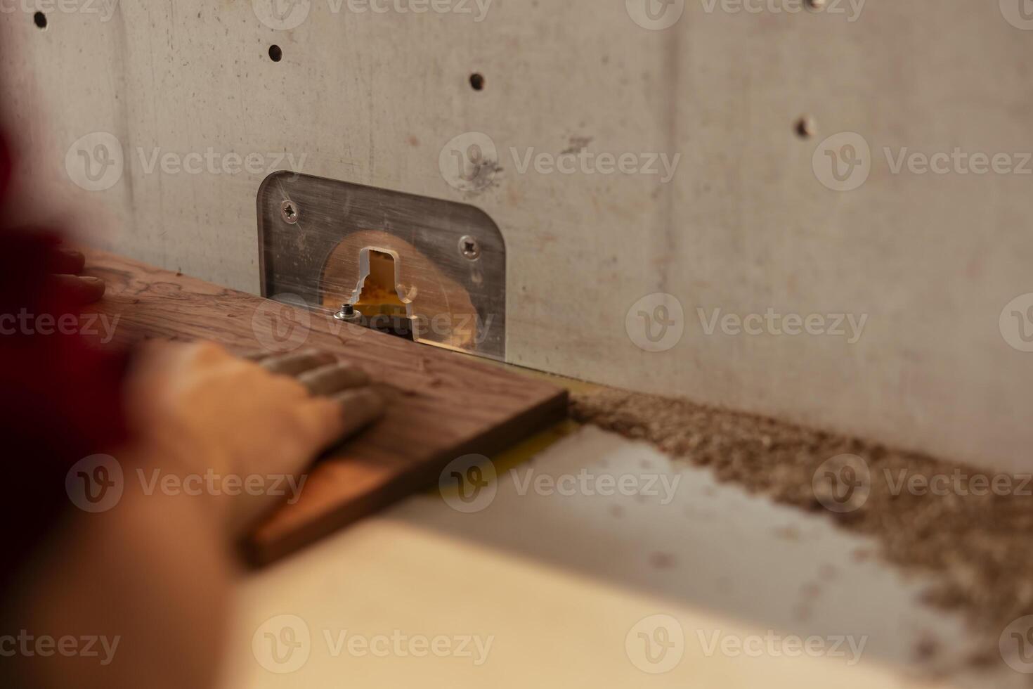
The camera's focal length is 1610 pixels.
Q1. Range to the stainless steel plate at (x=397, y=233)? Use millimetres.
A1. 940 millimetres

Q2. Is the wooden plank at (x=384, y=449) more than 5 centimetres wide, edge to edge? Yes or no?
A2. yes

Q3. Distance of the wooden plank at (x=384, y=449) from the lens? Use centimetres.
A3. 77.1 centimetres

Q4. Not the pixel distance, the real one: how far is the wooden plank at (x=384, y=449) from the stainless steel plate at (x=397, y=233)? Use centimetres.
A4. 20.4 centimetres

